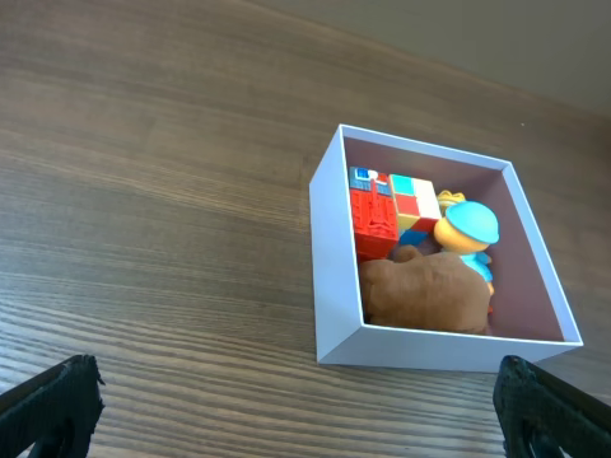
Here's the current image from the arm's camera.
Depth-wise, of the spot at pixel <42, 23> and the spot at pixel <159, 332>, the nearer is the spot at pixel <159, 332>.
